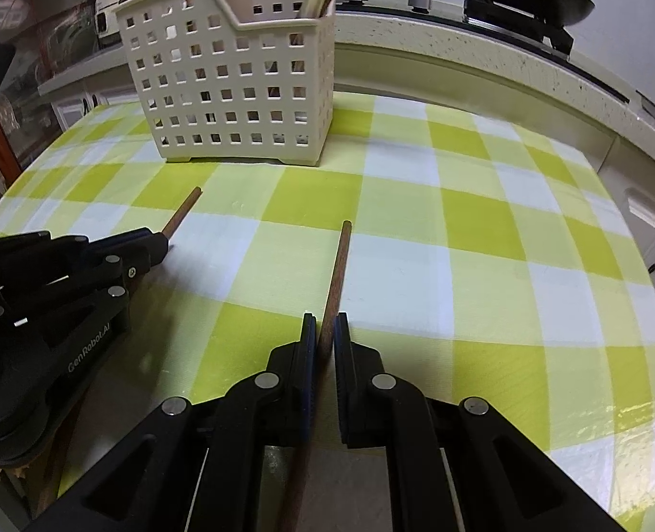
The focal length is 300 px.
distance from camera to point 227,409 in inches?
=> 2.6 inches.
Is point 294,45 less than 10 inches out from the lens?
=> Yes.
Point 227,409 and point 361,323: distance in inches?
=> 3.2 inches.
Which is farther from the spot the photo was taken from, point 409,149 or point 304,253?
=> Point 409,149.
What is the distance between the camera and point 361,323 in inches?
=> 5.4 inches.
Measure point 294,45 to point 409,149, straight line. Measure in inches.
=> 5.1 inches.
